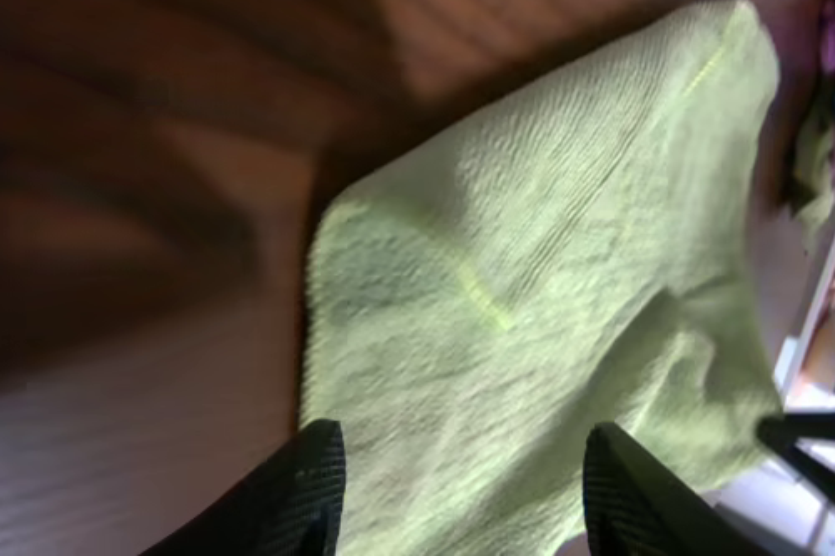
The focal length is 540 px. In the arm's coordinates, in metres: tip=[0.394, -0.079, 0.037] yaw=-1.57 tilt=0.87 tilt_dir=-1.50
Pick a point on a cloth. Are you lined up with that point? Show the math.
Cloth: pixel (530, 288)
Spot straight below the gripper: (297, 351)
Error right in the picture ≈ 0.064 m
Error up in the picture ≈ -0.001 m
Picture right, in the arm's axes = (cos(yaw), sin(yaw)) = (cos(-1.57), sin(-1.57)) = (0.001, -1.000)
Picture up, in the arm's axes = (-sin(yaw), cos(yaw)) = (1.000, 0.001)
Move = error right × picture right + error up × picture up = 0.064 × (0.001, -1.000) + (-0.001) × (1.000, 0.001) = (-0.001, -0.064) m
Target = tip + move = (0.394, -0.079) + (-0.001, -0.064) = (0.393, -0.143) m
Distance to move = √((-0.001)² + (-0.064)²) = 0.064 m
Lined up (within 0.02 m)? 0.064 ≥ 0.02, so no
